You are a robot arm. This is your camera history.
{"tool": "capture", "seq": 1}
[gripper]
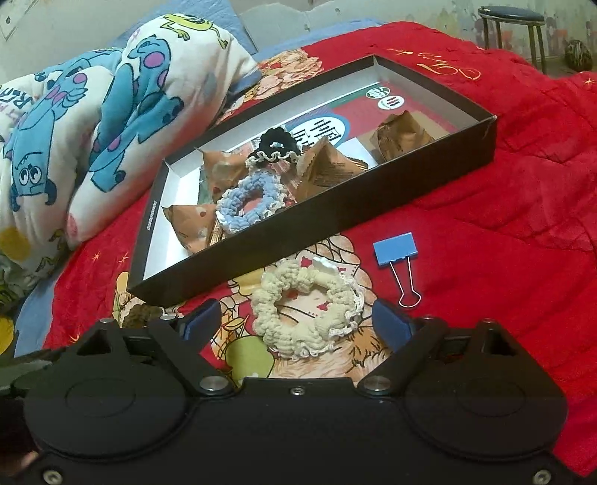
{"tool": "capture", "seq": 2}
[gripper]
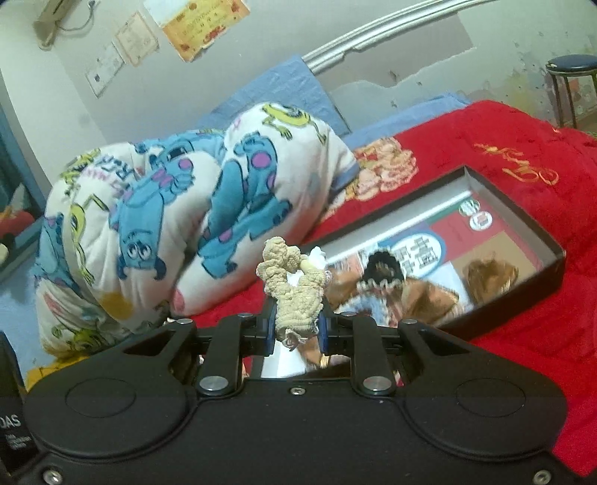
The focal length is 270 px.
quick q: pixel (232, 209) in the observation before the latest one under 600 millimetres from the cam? yes
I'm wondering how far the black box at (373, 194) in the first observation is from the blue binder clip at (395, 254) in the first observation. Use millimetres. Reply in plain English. The distance from the blue binder clip at (395, 254) in the first observation to the black box at (373, 194) in the first observation is 41 millimetres.
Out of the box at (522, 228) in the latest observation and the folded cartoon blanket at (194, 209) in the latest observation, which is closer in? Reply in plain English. Comparing how far the box at (522, 228) in the latest observation and the folded cartoon blanket at (194, 209) in the latest observation are from the camera, the nearer is the box.
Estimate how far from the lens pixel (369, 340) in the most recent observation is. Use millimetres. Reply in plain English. By my estimate, pixel (369, 340) in the most recent observation is 76 millimetres from the camera.
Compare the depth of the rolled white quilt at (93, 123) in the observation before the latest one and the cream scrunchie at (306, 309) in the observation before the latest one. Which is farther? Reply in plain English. Of the rolled white quilt at (93, 123) in the observation before the latest one and the cream scrunchie at (306, 309) in the observation before the latest one, the camera is farther from the rolled white quilt.
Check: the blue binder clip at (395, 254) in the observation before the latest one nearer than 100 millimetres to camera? no
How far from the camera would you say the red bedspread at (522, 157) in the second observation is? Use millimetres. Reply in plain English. The depth of the red bedspread at (522, 157) in the second observation is 293 millimetres.
